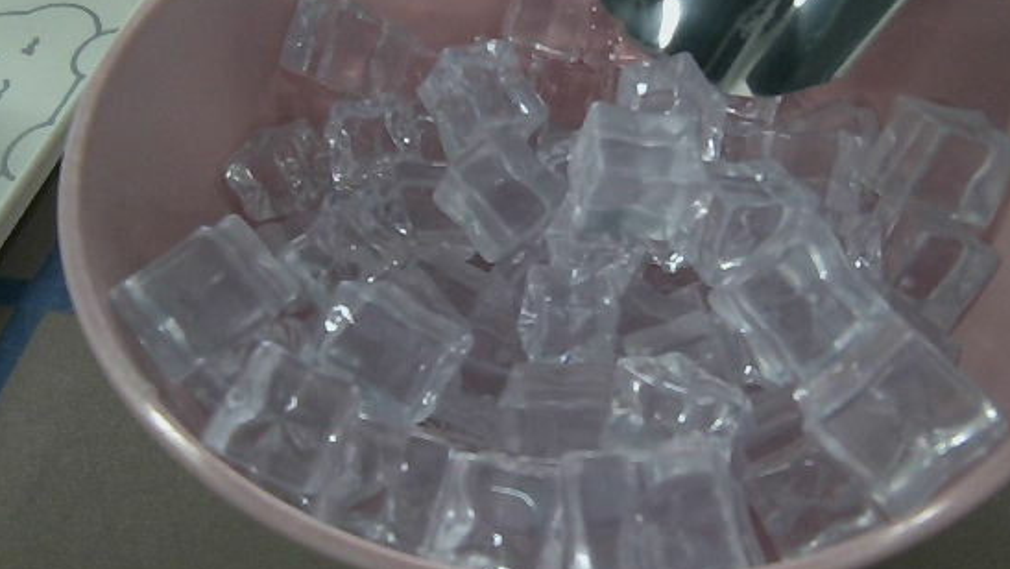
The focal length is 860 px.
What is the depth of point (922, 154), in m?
0.195
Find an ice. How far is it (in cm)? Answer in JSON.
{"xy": [277, 174], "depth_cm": 20.5}
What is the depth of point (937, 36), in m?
0.201
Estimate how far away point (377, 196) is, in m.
0.201
